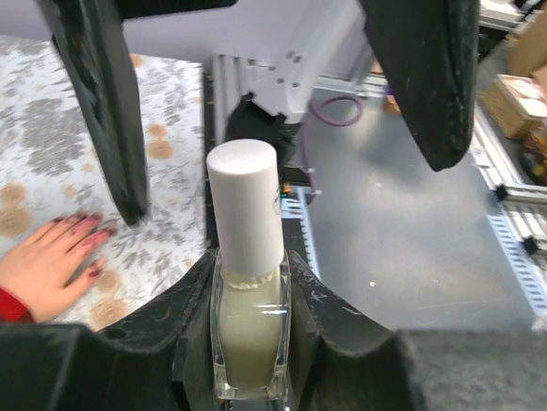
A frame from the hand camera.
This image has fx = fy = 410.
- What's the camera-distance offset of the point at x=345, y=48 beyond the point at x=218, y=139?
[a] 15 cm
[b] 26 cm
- a
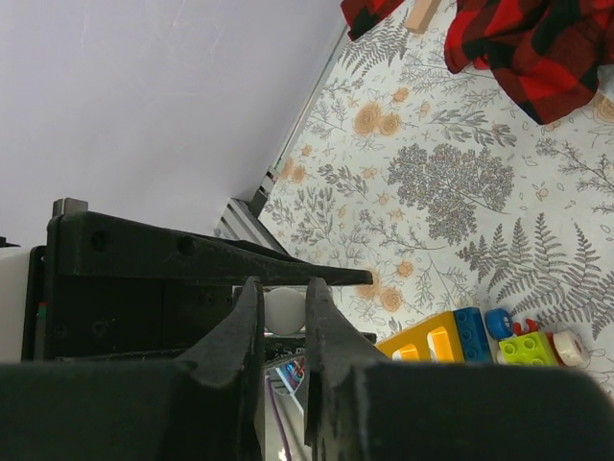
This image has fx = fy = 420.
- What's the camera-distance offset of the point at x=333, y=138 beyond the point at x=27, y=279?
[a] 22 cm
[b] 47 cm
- b
